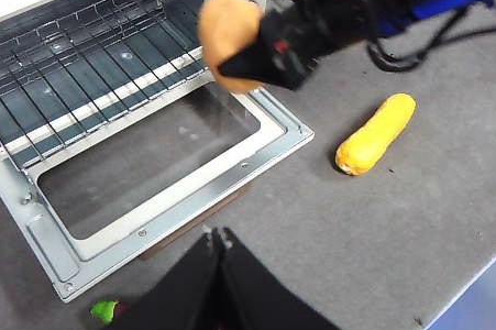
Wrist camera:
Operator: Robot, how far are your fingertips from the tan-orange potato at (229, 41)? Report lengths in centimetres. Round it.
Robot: 31
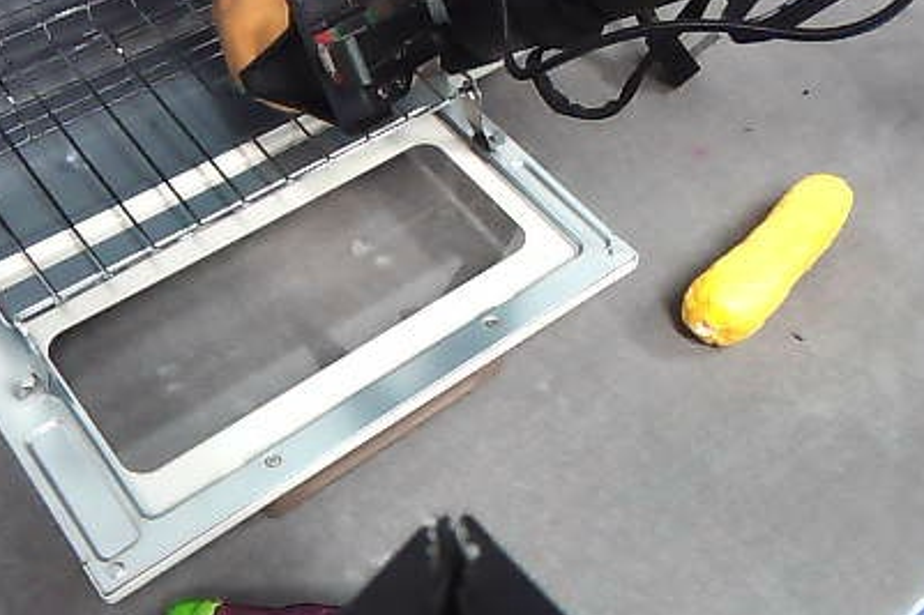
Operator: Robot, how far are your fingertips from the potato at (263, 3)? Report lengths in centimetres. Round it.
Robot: 38
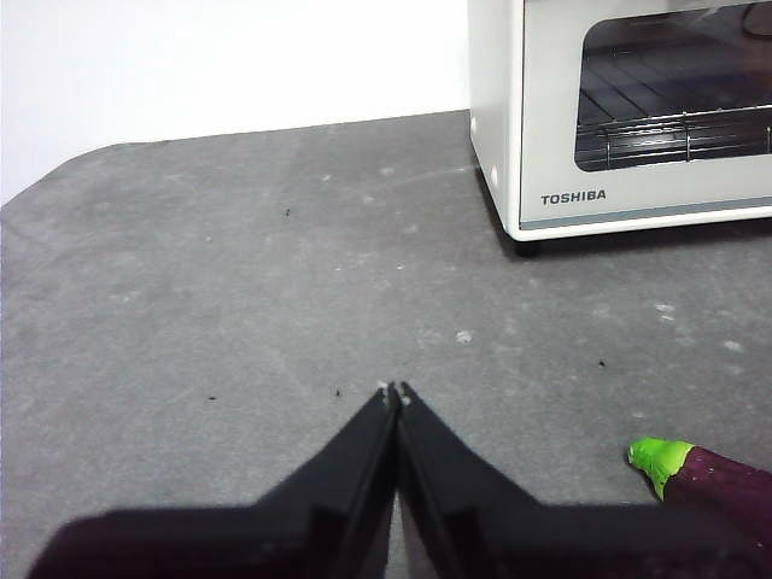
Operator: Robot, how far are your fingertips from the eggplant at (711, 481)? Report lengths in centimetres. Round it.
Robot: 15
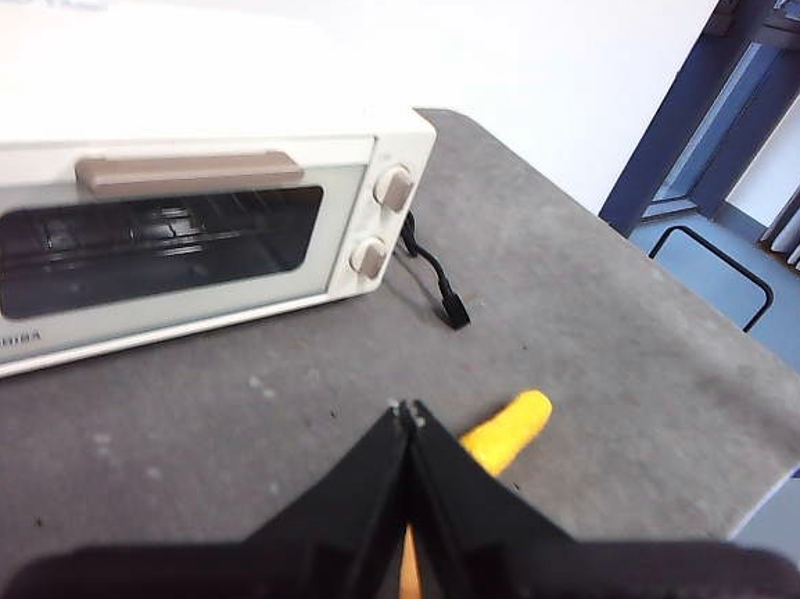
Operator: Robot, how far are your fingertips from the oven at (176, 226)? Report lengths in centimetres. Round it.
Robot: 35
